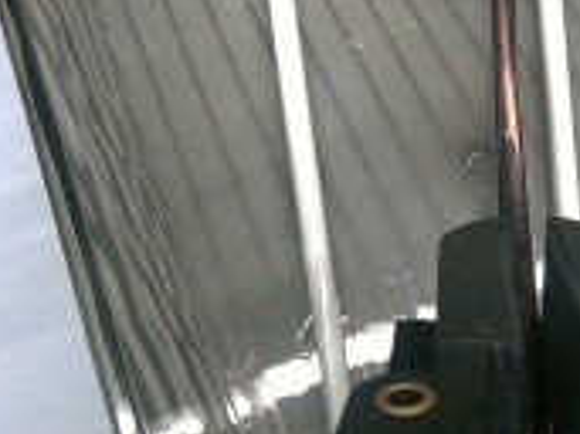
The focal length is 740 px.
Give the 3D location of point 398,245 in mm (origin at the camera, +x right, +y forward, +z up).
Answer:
(26, 175, -7)

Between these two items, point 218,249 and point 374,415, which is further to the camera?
point 218,249

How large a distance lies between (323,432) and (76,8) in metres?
0.14

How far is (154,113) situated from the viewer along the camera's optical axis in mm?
202

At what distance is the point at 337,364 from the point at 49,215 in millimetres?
80

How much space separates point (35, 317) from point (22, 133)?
0.05m

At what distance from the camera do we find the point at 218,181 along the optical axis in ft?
0.62

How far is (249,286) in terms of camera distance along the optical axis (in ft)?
0.58

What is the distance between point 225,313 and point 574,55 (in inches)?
4.44

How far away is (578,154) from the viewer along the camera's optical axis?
17.6cm

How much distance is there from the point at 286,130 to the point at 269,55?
0.079ft

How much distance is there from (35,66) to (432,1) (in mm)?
122

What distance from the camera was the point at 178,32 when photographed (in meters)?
0.21

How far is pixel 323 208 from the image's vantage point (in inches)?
7.16

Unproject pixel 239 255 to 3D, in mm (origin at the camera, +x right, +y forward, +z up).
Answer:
(-11, 181, -9)

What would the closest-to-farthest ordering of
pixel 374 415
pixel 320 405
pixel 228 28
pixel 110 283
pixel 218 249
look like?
1. pixel 374 415
2. pixel 110 283
3. pixel 320 405
4. pixel 218 249
5. pixel 228 28

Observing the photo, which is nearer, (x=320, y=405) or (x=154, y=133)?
(x=320, y=405)

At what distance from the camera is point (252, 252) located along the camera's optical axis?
0.592 ft

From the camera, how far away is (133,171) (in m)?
0.19

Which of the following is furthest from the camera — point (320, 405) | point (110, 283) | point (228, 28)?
point (228, 28)

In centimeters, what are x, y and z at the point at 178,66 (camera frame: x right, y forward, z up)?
(-2.8, 20.8, 4.0)

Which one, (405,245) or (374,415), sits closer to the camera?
(374,415)

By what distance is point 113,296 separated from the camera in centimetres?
10.6
